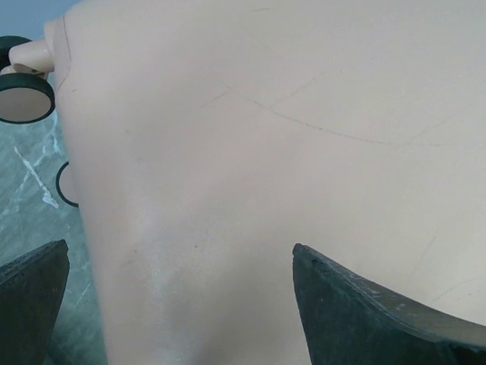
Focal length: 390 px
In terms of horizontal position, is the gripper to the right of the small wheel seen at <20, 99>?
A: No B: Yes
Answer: B: Yes
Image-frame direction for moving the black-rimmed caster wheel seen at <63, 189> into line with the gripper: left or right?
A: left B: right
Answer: B: right
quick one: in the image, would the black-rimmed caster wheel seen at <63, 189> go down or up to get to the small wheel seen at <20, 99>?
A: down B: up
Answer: B: up
